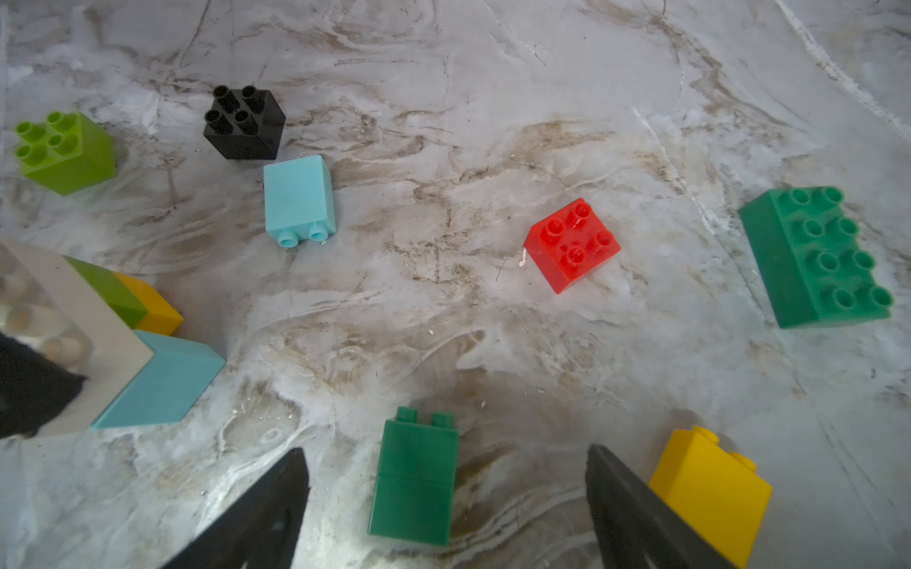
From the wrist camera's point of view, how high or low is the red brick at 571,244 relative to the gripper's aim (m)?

up by 0.034 m

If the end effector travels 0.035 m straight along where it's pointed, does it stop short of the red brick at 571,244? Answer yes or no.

yes

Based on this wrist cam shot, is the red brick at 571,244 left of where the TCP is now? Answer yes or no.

no

